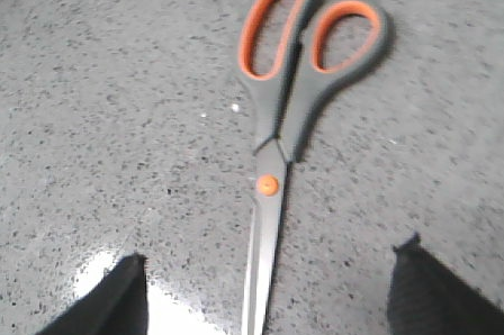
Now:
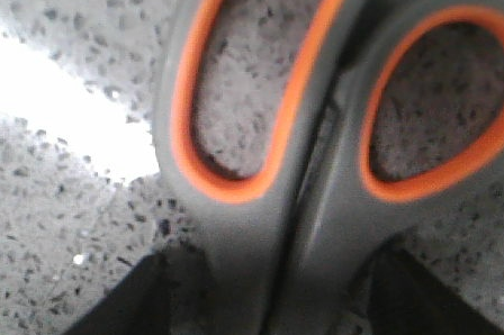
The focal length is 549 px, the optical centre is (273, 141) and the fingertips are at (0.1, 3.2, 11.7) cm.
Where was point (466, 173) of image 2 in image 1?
[356, 59]
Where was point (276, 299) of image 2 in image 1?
[281, 120]
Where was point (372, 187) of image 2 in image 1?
[317, 68]
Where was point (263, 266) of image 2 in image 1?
[275, 103]
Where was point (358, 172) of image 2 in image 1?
[311, 64]
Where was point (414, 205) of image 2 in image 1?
[335, 73]
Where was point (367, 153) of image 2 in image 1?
[315, 57]
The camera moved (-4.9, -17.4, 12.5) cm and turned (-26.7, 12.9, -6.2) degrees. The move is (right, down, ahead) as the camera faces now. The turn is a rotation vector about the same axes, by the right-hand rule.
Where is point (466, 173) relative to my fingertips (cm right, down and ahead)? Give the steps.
Match in image 1: (356, 59)
Lens distortion: small
Without the rotation = (356, 59) rotated by (26.7, -12.9, 6.2) degrees = (260, -239)
Disparity in y = -239 - 173 = -412 px
Pixels from centre = -239 - 141 = -380 px
Depth = (focal length * move down - pixels from centre * move ahead) / disparity = (549 * (-17.4) - (-380) * 12.5) / (-412) = (-9552.6 - (-4750)) / (-412) = -4802.6 / (-412) = 11.7 cm
Right of the camera = (x - centre x) * depth / focal length = (466 - 273) * 11.7 / 549 = 4.1 cm
Down from the camera = (y - centre y) * depth / focal length = (173 - 141) * 11.7 / 549 = 0.7 cm
Offset = (right, down, depth) - fingertips = (4.1, 0.7, 11.7) - (0.1, 3.2, 11.7) = (4.0, -2.5, 0.0) cm
Is that point where the fingertips would close? no
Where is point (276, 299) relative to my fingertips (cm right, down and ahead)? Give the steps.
Match in image 1: (281, 120)
Lens distortion: small
Without the rotation = (281, 120) rotated by (26.7, -12.9, 6.2) degrees = (164, -173)
Disparity in y = -173 - 299 = -472 px
Pixels from centre = -173 - 141 = -314 px
Depth = (focal length * move down - pixels from centre * move ahead) / disparity = (549 * (-17.4) - (-314) * 12.5) / (-472) = (-9552.6 - (-3925)) / (-472) = -5627.6 / (-472) = 11.9 cm
Right of the camera = (x - centre x) * depth / focal length = (276 - 273) * 11.9 / 549 = 0.1 cm
Down from the camera = (y - centre y) * depth / focal length = (299 - 141) * 11.9 / 549 = 3.4 cm
Offset = (right, down, depth) - fingertips = (0.1, 3.4, 11.9) - (0.1, 3.2, 11.7) = (0.0, 0.2, 0.2) cm
Is that point where the fingertips would close? yes
